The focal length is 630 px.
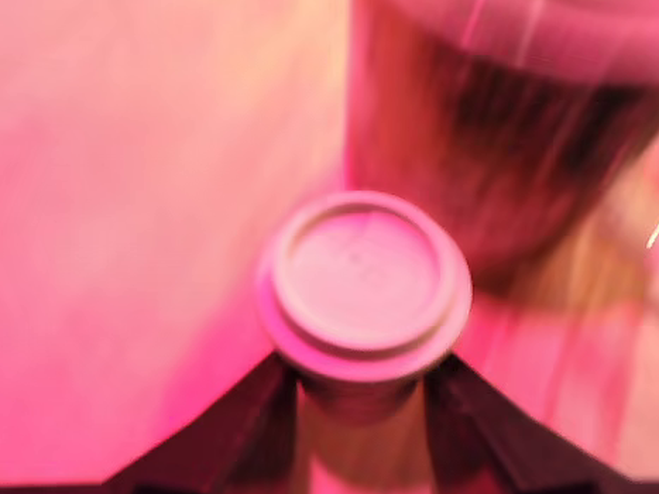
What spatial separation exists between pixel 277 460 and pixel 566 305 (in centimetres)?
9.9

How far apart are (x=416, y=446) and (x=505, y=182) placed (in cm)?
6.3

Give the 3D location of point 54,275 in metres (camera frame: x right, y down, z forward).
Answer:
(-0.069, 0.007, 0.161)

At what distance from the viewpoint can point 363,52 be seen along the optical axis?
0.13 metres

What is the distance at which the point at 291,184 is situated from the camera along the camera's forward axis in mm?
183

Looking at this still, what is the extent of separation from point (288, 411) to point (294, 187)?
84mm

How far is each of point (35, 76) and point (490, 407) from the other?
0.551ft

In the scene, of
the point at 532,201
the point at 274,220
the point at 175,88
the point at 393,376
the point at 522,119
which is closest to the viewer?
the point at 393,376

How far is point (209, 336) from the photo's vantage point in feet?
0.51

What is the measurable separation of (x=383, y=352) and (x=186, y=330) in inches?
3.13

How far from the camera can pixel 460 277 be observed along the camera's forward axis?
0.323 ft

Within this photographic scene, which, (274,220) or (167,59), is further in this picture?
(167,59)

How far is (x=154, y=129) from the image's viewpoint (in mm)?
188

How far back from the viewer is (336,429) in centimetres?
14.7

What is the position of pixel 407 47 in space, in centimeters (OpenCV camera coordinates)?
(1.5, -3.7, 11.8)

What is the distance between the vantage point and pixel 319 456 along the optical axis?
0.471 feet

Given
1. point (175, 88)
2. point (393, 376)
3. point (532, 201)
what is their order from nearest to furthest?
point (393, 376), point (532, 201), point (175, 88)

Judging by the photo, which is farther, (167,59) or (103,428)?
(167,59)

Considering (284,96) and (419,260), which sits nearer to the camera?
(419,260)

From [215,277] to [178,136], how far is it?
0.05 m

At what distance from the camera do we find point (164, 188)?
17.8 cm

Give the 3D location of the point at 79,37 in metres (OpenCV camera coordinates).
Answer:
(-0.081, -0.068, 0.205)

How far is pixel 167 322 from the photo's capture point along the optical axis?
15.7 cm
